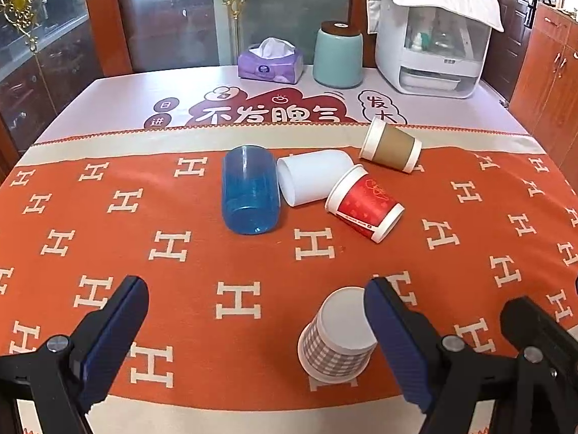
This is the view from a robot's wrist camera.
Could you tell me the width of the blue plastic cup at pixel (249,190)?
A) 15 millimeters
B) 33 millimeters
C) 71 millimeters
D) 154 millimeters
C) 71 millimeters
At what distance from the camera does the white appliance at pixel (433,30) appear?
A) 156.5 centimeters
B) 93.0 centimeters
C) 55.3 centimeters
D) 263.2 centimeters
C) 55.3 centimeters
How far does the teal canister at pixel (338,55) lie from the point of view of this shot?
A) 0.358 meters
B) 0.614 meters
B) 0.614 meters
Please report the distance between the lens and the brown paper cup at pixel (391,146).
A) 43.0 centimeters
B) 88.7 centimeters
A) 43.0 centimeters
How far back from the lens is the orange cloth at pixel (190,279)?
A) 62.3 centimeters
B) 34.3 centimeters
B) 34.3 centimeters
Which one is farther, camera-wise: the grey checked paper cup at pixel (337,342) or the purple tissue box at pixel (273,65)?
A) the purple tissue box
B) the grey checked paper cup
A) the purple tissue box
